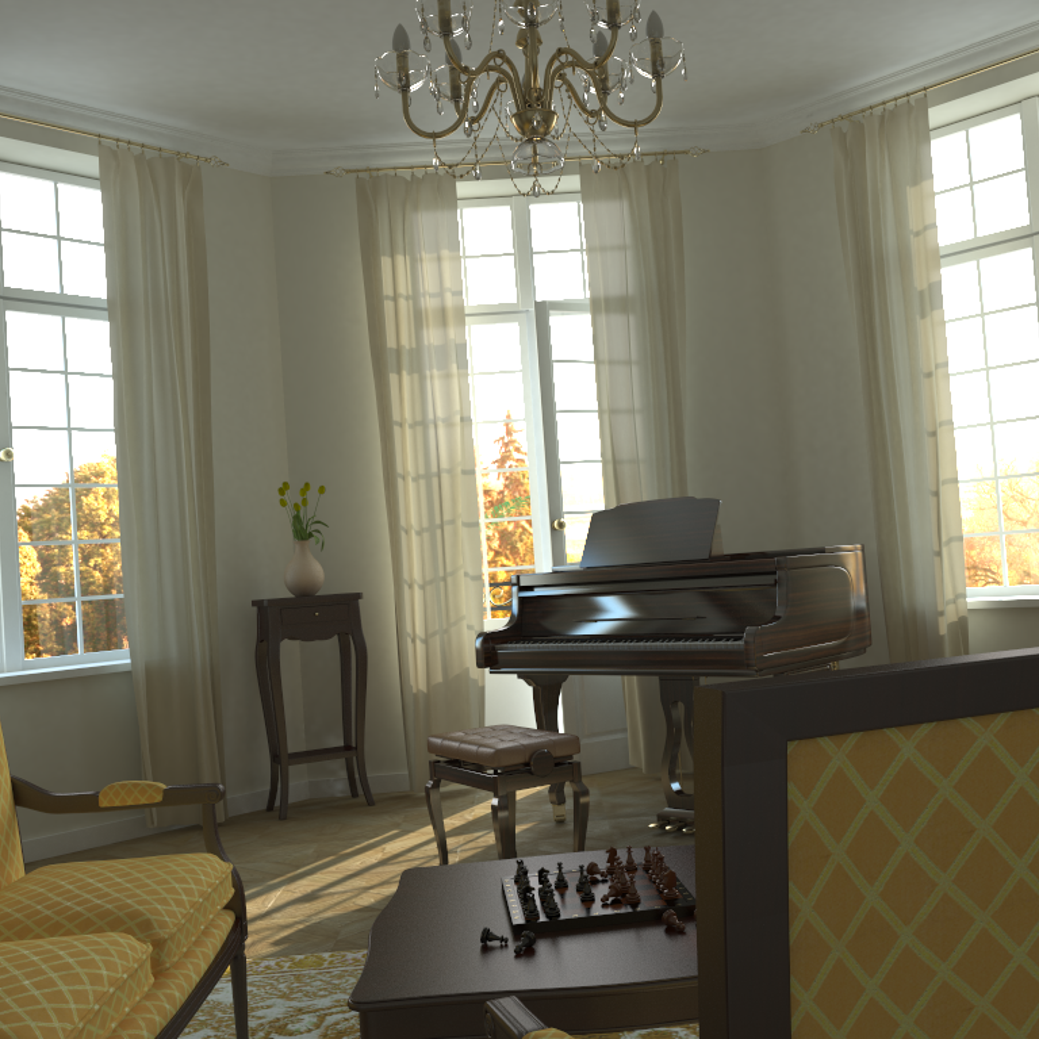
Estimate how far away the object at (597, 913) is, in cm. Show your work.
Edges: (505, 907), (687, 888)
Actual size ≈ 37.6 cm
Apparent size = √((687 − 505)² + (907 − 888)²) = 183 px
Focal length ≈ 1200 px
Depth = focal length × actual size / apparent size = 1200 × 37.6 / 183 = 246.6 cm
